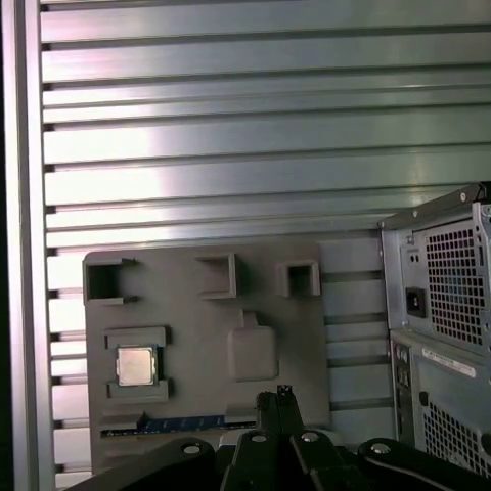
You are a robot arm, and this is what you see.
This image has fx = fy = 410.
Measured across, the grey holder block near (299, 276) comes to 0.036 metres.
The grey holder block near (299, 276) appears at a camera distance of 0.365 metres.
